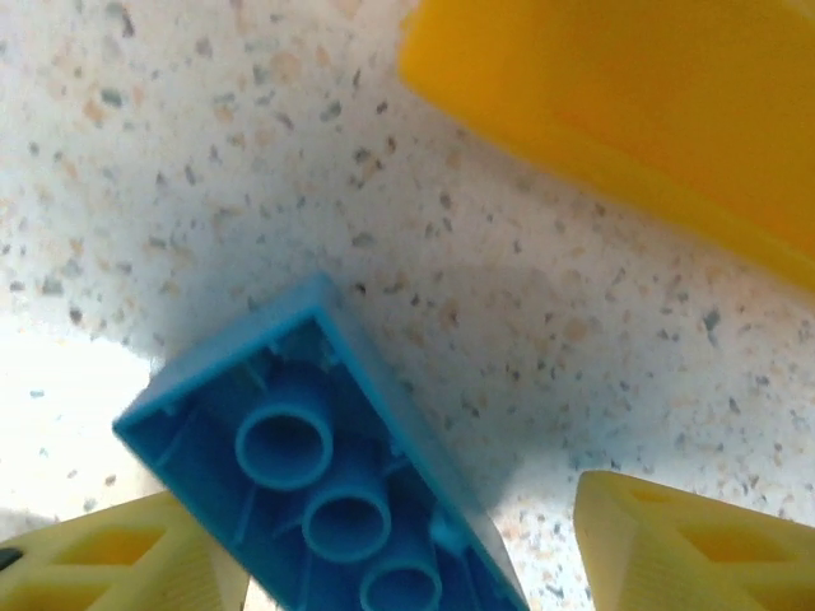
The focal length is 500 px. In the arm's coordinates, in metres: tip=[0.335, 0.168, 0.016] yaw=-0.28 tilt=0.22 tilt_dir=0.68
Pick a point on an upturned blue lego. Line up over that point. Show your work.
Upturned blue lego: at (331, 497)
Spot straight below the gripper: (416, 495)
Offset right in the picture ≈ -0.014 m
Offset up in the picture ≈ 0.014 m
Picture right, in the arm's axes = (cos(yaw), sin(yaw)) = (cos(-0.28), sin(-0.28)) = (0.961, -0.276)
Picture up, in the arm's axes = (-sin(yaw), cos(yaw)) = (0.276, 0.961)
Move = offset right · picture right + offset up · picture up = -0.014 · (0.961, -0.276) + 0.014 · (0.276, 0.961) = (-0.010, 0.017) m
Target = tip + move = (0.335, 0.168) + (-0.010, 0.017) = (0.325, 0.185) m
Distance to move = √((-0.010)² + 0.017²) = 0.01972 m
Already lined up (within 0.02 m)? 0.01972 < 0.02, so yes
